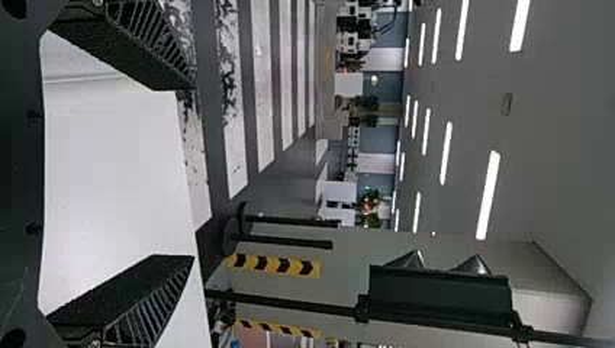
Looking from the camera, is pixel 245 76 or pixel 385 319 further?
pixel 245 76

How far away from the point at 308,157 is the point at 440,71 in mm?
3834

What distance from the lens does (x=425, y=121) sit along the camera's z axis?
848.2cm

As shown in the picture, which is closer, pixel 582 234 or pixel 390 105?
pixel 582 234

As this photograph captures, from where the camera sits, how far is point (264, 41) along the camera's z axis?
3295 mm

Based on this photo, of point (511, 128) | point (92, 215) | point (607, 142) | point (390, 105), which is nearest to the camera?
point (92, 215)

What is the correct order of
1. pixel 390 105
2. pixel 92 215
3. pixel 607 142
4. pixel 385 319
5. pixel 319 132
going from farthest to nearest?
pixel 390 105, pixel 319 132, pixel 607 142, pixel 385 319, pixel 92 215

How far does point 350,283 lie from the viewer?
8.213 ft

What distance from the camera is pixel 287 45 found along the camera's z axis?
165.00 inches

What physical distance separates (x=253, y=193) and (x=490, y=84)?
3434 mm

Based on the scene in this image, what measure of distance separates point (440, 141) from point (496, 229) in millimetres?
3463

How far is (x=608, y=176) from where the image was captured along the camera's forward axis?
208.0 centimetres

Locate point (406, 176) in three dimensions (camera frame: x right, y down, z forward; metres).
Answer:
(3.591, 0.131, 11.395)

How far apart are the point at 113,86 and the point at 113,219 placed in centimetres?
19.9

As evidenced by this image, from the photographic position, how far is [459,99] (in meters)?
5.624

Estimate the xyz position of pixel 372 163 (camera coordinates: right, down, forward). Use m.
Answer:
(2.987, -0.439, 14.632)

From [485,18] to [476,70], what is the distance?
0.727 meters

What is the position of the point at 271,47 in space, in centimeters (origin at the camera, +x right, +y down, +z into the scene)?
(-40.0, -140.9, 351.8)

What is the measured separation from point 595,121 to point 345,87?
6822 mm

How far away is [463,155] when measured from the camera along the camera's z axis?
5179mm

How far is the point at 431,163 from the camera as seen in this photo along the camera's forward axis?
755.3 cm

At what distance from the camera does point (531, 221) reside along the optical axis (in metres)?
2.967

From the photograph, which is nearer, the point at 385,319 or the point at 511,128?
the point at 385,319
